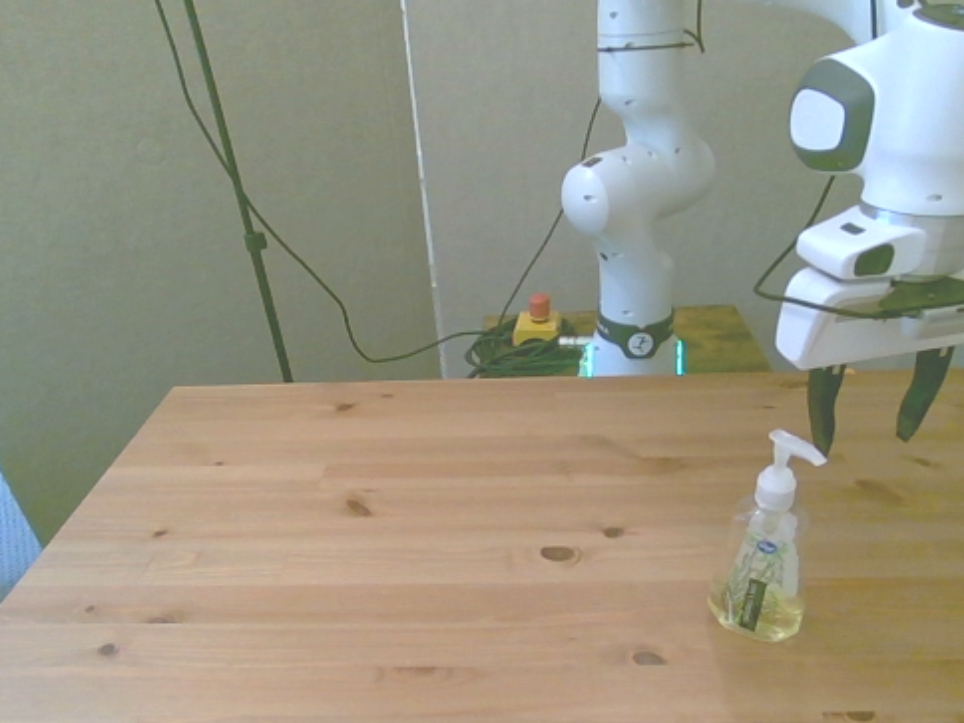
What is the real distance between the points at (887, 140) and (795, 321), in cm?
14.3
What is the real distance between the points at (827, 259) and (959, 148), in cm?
11.0
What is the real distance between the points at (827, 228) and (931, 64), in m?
0.128
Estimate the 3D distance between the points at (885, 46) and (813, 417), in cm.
29.6
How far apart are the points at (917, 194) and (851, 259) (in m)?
0.064
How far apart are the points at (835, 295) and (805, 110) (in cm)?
16.2
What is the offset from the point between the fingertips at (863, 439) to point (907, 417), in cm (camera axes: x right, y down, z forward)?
3.9, -2.0, -0.2
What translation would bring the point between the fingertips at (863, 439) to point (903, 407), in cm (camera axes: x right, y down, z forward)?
3.7, -2.9, 0.1
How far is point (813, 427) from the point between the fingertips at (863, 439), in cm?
5.3
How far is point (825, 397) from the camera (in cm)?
66.9
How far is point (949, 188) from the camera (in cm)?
56.4
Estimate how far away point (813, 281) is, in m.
0.609
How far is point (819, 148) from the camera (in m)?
0.625
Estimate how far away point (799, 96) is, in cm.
64.3
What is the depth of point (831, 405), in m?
0.673
